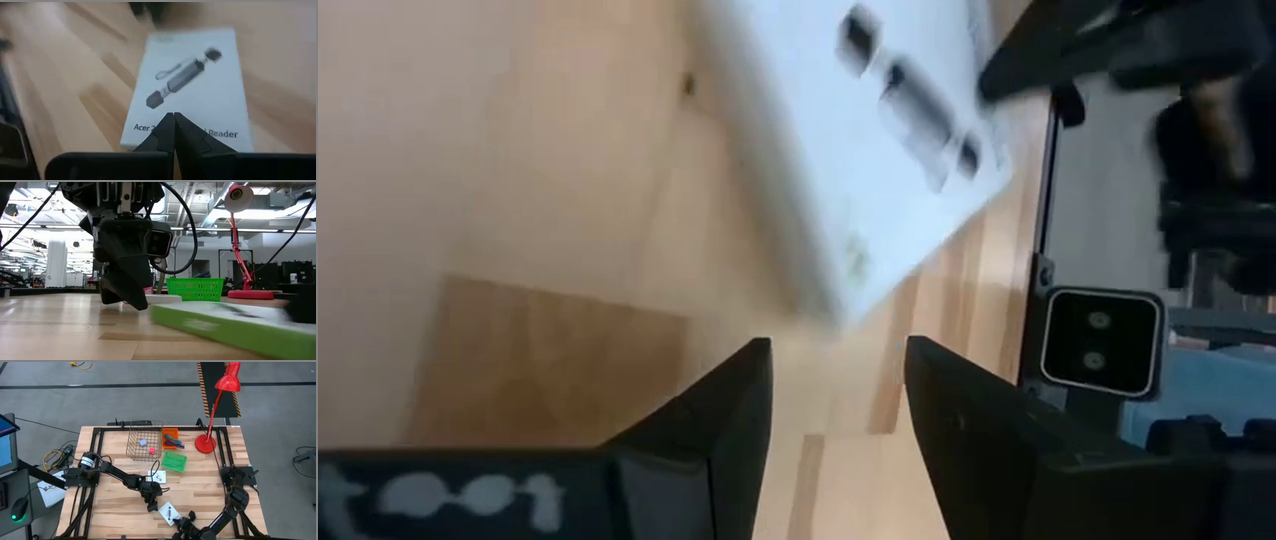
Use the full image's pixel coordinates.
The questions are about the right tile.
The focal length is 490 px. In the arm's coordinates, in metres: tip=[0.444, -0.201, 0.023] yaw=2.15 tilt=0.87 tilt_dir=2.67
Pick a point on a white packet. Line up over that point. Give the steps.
White packet: pixel (872, 136)
Where the gripper would land: (773, 351)
Error right in the image ≈ 0.034 m
Error up in the image ≈ 0.064 m
Image right, in the arm's axes = (cos(yaw), sin(yaw)) = (cos(2.15), sin(2.15)) = (-0.547, 0.837)
Image up, in the arm's axes = (-sin(yaw), cos(yaw)) = (-0.837, -0.547)
Move = error right × image right + error up × image up = 0.034 × (-0.547, 0.837) + 0.064 × (-0.837, -0.547) = (-0.072, -0.007) m
New position = tip + move = (0.444, -0.201) + (-0.072, -0.007) = (0.372, -0.208) m
Length of the move = √((-0.072)² + (-0.007)²) = 0.072 m
Lined up before the move (within 0.02 m)? 0.072 ≥ 0.02, so no
